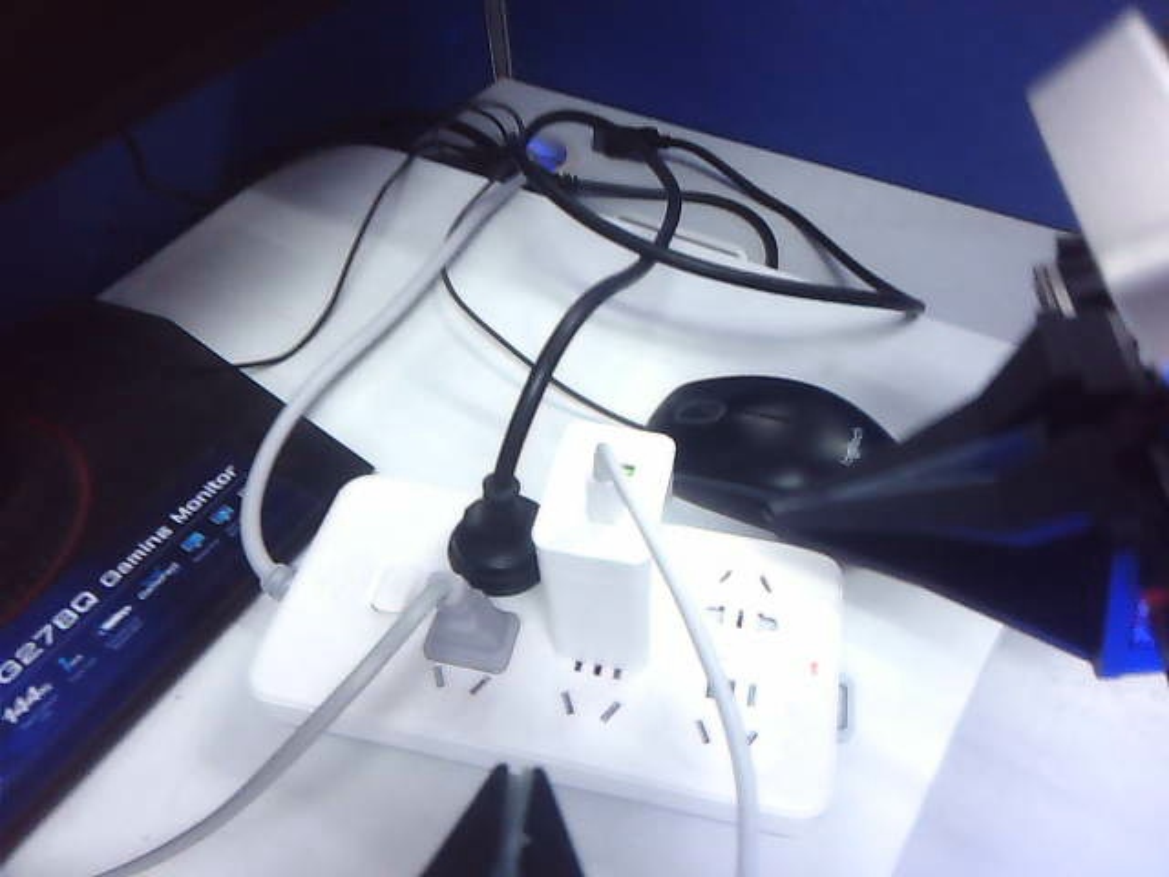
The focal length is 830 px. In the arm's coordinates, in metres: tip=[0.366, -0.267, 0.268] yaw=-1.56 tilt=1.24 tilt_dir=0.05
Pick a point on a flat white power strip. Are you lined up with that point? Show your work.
Flat white power strip: pixel (786, 757)
Going straight down, the gripper lands: below the picture
Error right in the picture ≈ 0.048 m
Error up in the picture ≈ 0.059 m
Picture right, in the arm's axes = (cos(yaw), sin(yaw)) = (cos(-1.56), sin(-1.56)) = (0.011, -1.000)
Picture up, in the arm's axes = (-sin(yaw), cos(yaw)) = (1.000, 0.011)
Move = error right · picture right + error up · picture up = 0.048 · (0.011, -1.000) + 0.059 · (1.000, 0.011) = (0.060, -0.047) m
Target = tip + move = (0.366, -0.267) + (0.060, -0.047) = (0.426, -0.314) m
Length of the move = √(0.060² + (-0.047)²) = 0.076 m
Lined up (within 0.02 m)? 0.076 ≥ 0.02, so no
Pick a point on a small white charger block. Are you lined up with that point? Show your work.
Small white charger block: pixel (601, 576)
Going straight down, the gripper lands: below the picture
Error right in the picture ≈ -0.001 m
Error up in the picture ≈ 0.082 m
Picture right, in the arm's axes = (cos(yaw), sin(yaw)) = (cos(-1.56), sin(-1.56)) = (0.011, -1.000)
Picture up, in the arm's axes = (-sin(yaw), cos(yaw)) = (1.000, 0.011)
Move = error right · picture right + error up · picture up = -0.001 · (0.011, -1.000) + 0.082 · (1.000, 0.011) = (0.082, 0.002) m
Target = tip + move = (0.366, -0.267) + (0.082, 0.002) = (0.448, -0.265) m
Length of the move = √(0.082² + 0.002²) = 0.082 m
Lined up (within 0.02 m)? 0.082 ≥ 0.02, so no
